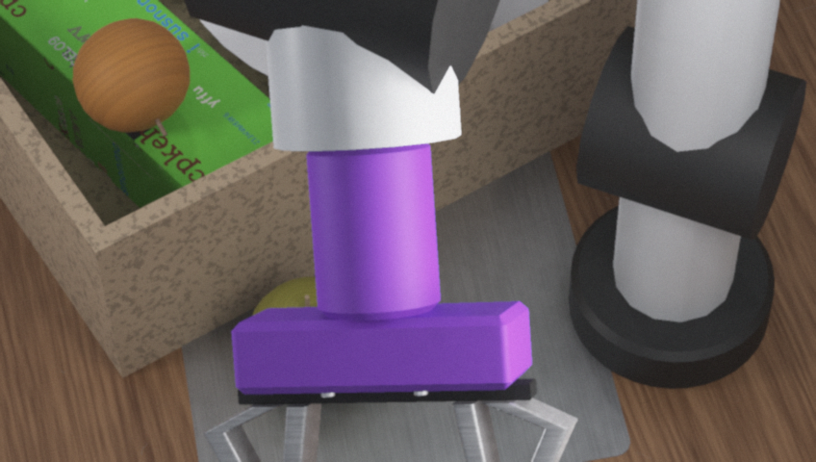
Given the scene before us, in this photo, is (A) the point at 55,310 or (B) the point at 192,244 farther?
(A) the point at 55,310

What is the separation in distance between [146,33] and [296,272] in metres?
0.163

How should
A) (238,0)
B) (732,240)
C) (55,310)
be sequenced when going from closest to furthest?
1. (238,0)
2. (732,240)
3. (55,310)

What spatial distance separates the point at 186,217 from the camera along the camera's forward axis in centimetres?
120.8

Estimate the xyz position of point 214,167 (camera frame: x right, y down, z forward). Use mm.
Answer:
(-107, -35, 1273)

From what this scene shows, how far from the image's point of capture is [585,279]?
127.3 centimetres

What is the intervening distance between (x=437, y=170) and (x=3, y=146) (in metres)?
0.243

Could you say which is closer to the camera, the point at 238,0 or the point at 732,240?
the point at 238,0

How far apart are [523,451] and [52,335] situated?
27.4cm

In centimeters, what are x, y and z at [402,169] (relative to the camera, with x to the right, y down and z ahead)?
(-0.2, -2.1, 79.8)

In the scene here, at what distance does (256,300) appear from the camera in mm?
1304

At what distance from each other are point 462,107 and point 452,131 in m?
0.483

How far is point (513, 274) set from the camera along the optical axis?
131.8 cm

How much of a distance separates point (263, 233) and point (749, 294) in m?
0.268

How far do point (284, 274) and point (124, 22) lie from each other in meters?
0.168

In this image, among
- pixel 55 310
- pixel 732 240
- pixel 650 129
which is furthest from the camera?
pixel 55 310

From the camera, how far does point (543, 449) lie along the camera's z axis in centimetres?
80.3

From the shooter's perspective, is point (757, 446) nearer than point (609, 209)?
Yes

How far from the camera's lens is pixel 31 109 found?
139.2cm

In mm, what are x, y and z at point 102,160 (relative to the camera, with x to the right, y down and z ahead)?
(-178, -41, 1348)

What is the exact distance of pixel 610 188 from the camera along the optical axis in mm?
1168

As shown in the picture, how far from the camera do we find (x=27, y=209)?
129.8 cm

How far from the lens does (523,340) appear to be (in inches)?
32.11
